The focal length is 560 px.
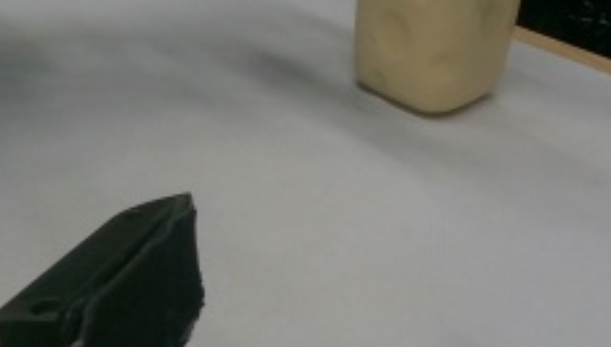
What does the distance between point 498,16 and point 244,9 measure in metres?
0.260

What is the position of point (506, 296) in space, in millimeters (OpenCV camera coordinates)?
(82, 50, 220)

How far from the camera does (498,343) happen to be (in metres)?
0.199

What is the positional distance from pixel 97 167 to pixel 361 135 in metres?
0.142

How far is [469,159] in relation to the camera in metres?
0.311

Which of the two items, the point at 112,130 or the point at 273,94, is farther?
the point at 273,94

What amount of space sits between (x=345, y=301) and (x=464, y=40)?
0.182 meters

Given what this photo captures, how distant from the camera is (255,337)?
203mm

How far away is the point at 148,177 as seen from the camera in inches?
11.39

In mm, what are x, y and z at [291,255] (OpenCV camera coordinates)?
(-5, 35, 240)

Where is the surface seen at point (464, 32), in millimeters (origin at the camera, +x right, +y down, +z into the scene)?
(92, -82, 319)

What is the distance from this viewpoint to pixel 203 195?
0.276m

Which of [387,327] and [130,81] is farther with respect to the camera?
[130,81]

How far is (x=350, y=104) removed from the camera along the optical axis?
0.363m

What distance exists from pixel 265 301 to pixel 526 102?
0.252 metres

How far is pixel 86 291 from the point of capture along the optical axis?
69mm

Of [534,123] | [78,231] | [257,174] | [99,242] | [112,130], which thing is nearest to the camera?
[99,242]

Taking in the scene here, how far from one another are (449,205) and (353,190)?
0.159ft

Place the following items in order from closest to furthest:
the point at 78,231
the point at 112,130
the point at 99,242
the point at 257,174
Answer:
the point at 99,242 → the point at 78,231 → the point at 257,174 → the point at 112,130

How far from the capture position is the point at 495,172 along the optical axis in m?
0.299

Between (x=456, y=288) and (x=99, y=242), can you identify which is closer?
(x=99, y=242)

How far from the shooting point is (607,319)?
0.209 metres

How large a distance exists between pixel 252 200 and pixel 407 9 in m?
0.146
